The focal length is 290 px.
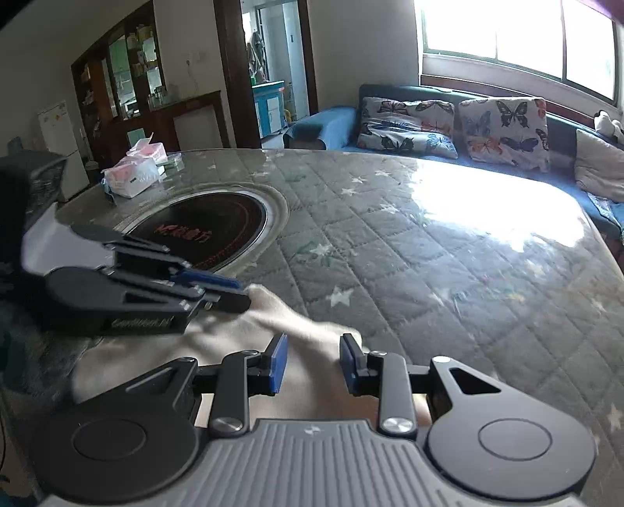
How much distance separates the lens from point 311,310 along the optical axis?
235 millimetres

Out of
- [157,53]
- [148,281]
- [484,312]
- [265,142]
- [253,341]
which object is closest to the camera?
[148,281]

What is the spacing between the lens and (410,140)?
1.45m

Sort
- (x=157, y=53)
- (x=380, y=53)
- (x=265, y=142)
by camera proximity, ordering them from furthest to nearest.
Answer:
(x=265, y=142) → (x=157, y=53) → (x=380, y=53)

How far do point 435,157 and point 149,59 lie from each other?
3.27m

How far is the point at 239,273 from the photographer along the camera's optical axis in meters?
0.28

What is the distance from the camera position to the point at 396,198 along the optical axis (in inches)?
14.87

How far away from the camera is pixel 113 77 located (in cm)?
272.5

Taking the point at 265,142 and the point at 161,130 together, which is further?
the point at 265,142

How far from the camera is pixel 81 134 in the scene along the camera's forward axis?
9.658ft

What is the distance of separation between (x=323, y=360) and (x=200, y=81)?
2.88m

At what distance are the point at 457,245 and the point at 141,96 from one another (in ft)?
12.02

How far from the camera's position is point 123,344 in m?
0.20

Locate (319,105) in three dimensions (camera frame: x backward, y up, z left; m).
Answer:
(-1.963, 1.245, -0.059)

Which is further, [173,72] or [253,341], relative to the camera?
[173,72]

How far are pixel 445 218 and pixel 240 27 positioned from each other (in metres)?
2.67

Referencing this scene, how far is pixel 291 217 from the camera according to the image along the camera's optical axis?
361mm

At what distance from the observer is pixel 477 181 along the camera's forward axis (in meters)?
0.41

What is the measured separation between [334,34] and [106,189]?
191.8 centimetres

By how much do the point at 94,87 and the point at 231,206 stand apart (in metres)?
4.36

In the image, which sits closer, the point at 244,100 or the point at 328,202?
the point at 328,202

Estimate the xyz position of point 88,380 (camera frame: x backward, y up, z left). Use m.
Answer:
(-0.165, -0.088, 0.176)

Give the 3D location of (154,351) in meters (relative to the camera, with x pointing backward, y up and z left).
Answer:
(-0.189, -0.062, 0.118)
